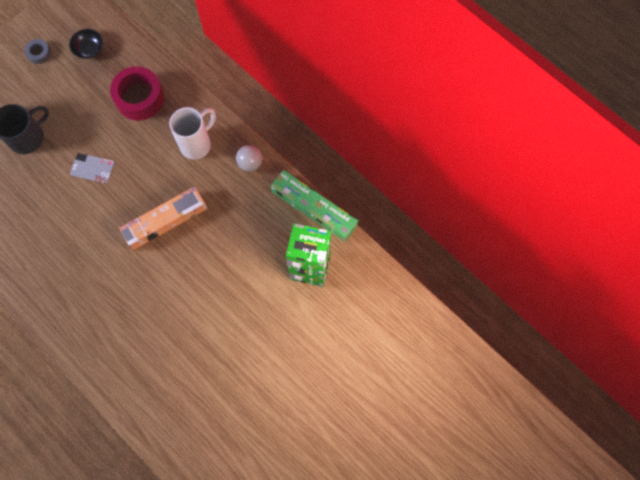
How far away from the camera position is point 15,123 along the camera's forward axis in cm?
163.8

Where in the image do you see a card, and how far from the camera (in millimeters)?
[91, 168], 1615 millimeters

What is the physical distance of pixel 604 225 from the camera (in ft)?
4.689

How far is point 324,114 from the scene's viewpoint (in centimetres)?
214.4

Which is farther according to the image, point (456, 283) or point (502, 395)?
point (456, 283)

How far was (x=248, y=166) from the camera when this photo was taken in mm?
1570

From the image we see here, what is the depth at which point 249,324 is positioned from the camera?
1.513m

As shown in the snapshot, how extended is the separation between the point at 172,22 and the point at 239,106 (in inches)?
15.36

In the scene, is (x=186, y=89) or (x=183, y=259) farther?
(x=186, y=89)

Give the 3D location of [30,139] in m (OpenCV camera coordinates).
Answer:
(-0.627, -0.218, 1.587)

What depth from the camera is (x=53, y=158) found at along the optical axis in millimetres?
1623

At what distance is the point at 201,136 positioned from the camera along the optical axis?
1542 millimetres

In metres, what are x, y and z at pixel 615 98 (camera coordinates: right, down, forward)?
(0.953, -0.456, 2.362)

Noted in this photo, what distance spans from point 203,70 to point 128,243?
1.037m

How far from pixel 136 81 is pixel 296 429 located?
851mm

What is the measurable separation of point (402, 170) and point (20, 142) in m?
0.973

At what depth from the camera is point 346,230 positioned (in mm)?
1531

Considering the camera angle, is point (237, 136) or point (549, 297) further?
point (549, 297)
